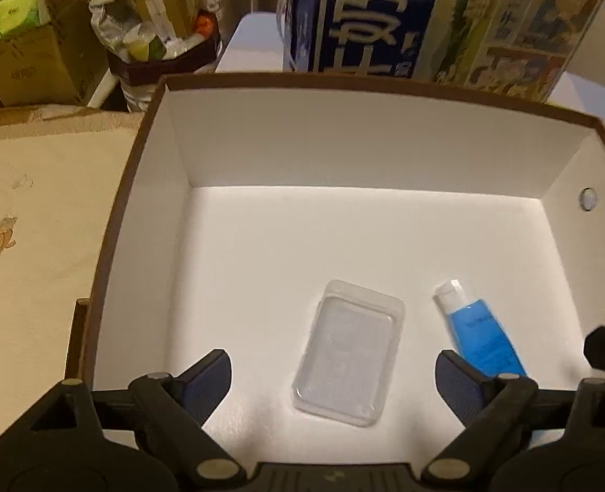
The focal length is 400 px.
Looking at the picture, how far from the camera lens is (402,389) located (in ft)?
0.82

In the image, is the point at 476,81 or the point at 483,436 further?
the point at 476,81

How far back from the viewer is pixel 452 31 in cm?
26.7

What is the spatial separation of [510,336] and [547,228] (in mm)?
126

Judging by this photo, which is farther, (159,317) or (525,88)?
(525,88)

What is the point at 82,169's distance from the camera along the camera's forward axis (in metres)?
0.71

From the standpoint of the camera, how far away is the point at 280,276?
29.2cm

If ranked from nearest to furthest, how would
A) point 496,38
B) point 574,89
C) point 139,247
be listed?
point 139,247
point 496,38
point 574,89

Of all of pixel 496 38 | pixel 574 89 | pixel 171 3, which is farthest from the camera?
pixel 171 3

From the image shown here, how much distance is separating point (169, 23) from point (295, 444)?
925 mm

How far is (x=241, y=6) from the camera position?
1.32 meters

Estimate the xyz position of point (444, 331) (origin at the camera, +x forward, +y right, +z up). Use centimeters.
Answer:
(27.2, 10.4, -6.3)

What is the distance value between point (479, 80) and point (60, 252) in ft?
2.23

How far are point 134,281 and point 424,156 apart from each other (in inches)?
9.05

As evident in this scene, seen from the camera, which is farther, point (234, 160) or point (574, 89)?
point (574, 89)

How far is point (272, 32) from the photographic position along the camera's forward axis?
475mm

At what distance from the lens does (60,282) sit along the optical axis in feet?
1.89

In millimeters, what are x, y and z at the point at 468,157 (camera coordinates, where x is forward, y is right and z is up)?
(297, 135, 74)

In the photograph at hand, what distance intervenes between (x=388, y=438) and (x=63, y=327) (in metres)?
0.53

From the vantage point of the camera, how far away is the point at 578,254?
282mm

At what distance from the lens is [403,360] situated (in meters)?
0.26

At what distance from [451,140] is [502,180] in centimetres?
7.8

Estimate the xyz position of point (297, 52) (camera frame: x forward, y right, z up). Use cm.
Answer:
(29.3, -0.7, 15.7)
